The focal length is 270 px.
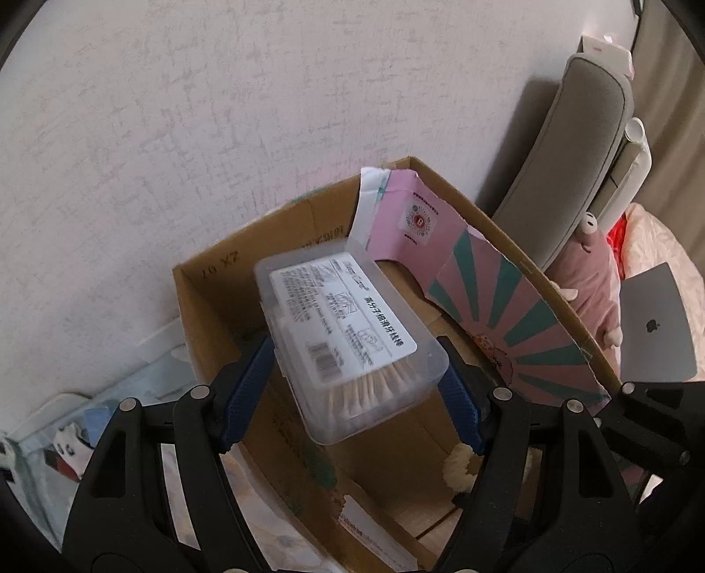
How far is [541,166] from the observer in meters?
0.227

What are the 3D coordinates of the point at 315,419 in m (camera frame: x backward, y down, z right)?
(-0.085, 0.049, -0.013)

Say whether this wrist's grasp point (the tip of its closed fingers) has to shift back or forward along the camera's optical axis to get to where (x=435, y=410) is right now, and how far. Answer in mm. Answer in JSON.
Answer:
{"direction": "forward", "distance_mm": 66}

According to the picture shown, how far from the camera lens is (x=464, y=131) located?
19.5cm

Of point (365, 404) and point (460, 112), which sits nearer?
point (365, 404)

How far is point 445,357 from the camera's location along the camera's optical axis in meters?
0.094

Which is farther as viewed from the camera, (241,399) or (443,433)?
(443,433)

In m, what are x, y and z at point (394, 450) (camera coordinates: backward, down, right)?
(-0.179, 0.135, 0.033)

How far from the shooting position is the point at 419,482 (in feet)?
0.537

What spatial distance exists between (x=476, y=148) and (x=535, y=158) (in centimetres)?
7.9

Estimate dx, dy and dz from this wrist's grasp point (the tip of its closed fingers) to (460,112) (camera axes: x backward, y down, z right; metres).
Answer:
(-0.042, -0.163, 0.084)

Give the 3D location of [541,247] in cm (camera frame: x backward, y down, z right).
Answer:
(-27.2, -3.7, 23.0)

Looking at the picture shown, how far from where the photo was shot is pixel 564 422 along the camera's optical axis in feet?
0.176

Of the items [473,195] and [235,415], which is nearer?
[235,415]

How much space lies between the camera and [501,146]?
0.255 meters

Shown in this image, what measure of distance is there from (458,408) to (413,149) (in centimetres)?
16.8

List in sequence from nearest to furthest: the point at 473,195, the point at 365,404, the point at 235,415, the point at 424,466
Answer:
the point at 235,415 → the point at 365,404 → the point at 424,466 → the point at 473,195

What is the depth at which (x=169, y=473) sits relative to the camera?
5.88 inches

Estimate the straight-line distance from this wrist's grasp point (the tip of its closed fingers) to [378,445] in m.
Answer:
0.111

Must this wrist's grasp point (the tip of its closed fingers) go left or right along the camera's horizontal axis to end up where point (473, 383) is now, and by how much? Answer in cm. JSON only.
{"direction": "right", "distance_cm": 4.0}

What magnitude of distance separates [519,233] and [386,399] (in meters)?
0.300

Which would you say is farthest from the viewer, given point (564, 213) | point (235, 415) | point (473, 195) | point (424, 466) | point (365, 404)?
point (473, 195)

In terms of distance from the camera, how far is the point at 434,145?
18.8 cm

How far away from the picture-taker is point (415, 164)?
0.185 m

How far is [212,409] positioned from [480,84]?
257mm

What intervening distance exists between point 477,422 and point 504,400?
1.1 cm

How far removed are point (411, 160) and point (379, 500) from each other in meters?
0.260
